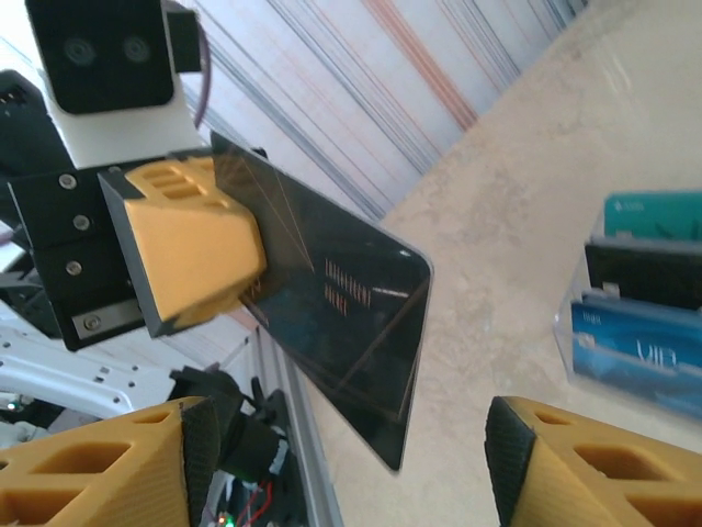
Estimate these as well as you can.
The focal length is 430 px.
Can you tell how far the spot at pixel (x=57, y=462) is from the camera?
Looks like 7 cm.
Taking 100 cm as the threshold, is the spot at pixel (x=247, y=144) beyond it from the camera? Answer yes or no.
No.
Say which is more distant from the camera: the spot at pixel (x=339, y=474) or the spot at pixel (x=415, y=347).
the spot at pixel (x=339, y=474)
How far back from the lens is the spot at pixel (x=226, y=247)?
Looks like 11 cm.
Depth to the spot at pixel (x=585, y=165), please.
Maybe 45 cm.
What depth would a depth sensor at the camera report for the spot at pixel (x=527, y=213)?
It's about 46 cm away.
